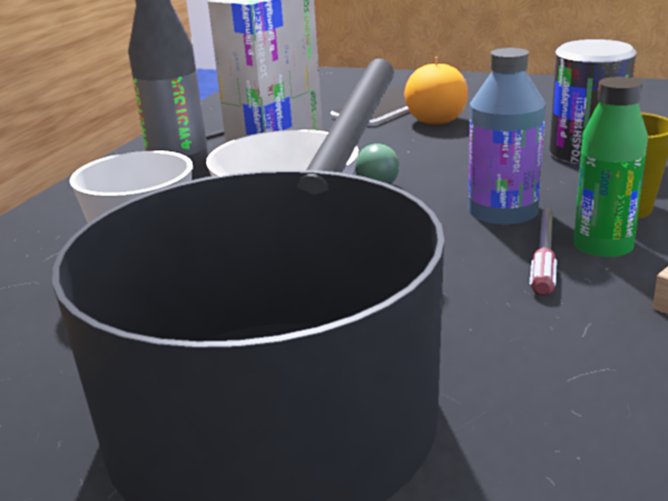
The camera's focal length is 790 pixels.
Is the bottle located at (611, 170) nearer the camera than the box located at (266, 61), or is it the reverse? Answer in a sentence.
The bottle is closer.
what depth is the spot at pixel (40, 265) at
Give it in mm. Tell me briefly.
Close to 660 millimetres.
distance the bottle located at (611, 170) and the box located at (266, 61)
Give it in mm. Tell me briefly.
380 millimetres or so.
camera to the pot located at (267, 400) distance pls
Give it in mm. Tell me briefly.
Somewhere near 339 millimetres.
